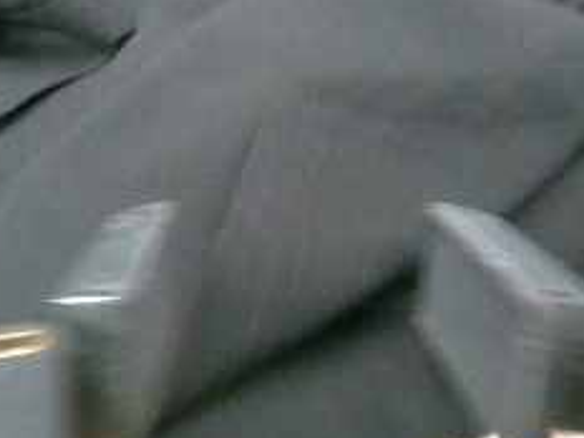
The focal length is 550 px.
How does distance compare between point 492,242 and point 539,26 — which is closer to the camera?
point 492,242

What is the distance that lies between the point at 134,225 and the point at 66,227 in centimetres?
6.6

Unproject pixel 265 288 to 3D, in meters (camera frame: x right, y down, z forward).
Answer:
(-0.006, 0.016, 0.129)

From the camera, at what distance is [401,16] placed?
6.58 inches

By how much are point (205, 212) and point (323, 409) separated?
0.182 ft

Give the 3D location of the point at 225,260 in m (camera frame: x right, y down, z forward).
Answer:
(-0.017, 0.010, 0.134)

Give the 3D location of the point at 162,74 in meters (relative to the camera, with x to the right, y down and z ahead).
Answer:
(-0.041, -0.045, 0.168)

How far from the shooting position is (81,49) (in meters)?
0.194

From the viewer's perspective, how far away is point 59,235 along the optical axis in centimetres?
14.5

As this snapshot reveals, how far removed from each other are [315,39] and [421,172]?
0.051m

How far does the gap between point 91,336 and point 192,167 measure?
0.276 feet

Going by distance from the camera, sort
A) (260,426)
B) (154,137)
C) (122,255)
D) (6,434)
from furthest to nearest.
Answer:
(154,137) → (260,426) → (122,255) → (6,434)

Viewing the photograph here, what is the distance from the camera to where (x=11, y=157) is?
17.4cm

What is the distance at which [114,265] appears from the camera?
7.8cm

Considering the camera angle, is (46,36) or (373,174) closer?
(373,174)

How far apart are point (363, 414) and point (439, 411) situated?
0.053 ft

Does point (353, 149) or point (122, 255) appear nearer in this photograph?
point (122, 255)

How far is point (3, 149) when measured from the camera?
0.176m

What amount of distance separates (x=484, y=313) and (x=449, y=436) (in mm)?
49

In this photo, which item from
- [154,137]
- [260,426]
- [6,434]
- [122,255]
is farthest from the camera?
[154,137]

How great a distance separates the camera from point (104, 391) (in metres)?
0.069

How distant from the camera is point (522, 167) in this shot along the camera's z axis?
5.98 inches

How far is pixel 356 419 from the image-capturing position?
4.73 inches
